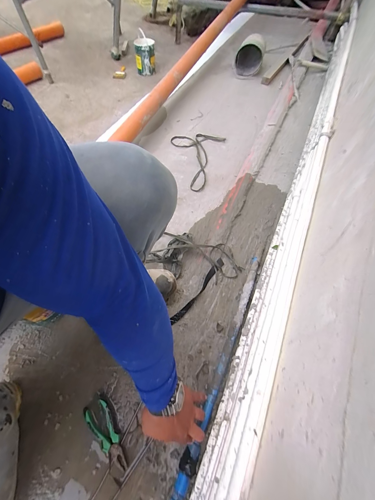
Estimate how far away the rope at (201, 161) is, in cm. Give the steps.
Edges: (198, 133), (198, 192)
Physical size across the line of sight ~ 28.6 cm
Size in the image = 192 - 133 = 59 px
Focal length ~ 220 px
Distance from the camera = focal length * physical size / size in the image = 220 * 28.6 / 59 = 106.6 cm
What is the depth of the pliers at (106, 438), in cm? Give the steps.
Edges: (92, 399), (127, 469)
Physical size across the line of sight ~ 18.7 cm
Size in the image = sqrt((127 - 92)**2 + (469 - 399)**2) = 78 px
Distance from the camera = focal length * physical size / size in the image = 220 * 18.7 / 78 = 52.7 cm
